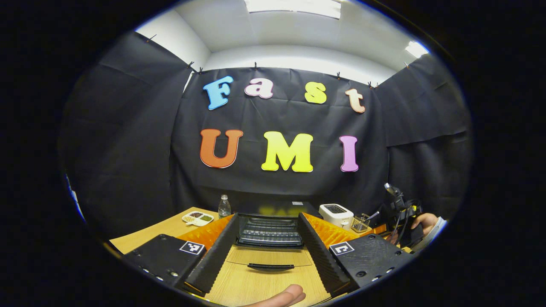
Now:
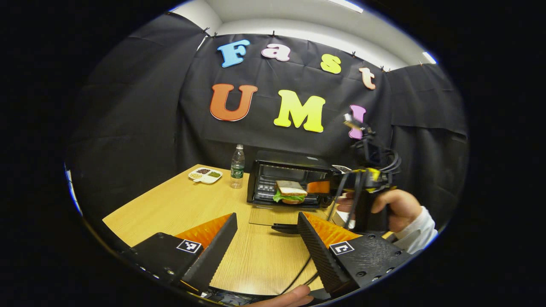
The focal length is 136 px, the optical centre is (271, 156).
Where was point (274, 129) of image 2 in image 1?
[263, 174]
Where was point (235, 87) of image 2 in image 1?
[221, 132]
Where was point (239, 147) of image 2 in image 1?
[224, 197]
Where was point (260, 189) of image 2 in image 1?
[245, 237]
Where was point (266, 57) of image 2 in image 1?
[250, 95]
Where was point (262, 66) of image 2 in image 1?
[247, 106]
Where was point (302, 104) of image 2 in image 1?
[288, 144]
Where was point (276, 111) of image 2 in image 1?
[263, 156]
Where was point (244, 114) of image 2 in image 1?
[232, 160]
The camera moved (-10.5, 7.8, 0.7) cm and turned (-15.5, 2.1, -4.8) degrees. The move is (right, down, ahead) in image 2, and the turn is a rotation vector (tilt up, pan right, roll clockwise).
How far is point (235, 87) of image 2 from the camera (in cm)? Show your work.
Match in image 1: (221, 132)
Lens distortion: too large to triangulate
Depth by eye ≈ 77.9 cm
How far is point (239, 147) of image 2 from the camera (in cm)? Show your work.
Match in image 1: (224, 197)
Lens distortion: too large to triangulate
Depth by eye ≈ 57.4 cm
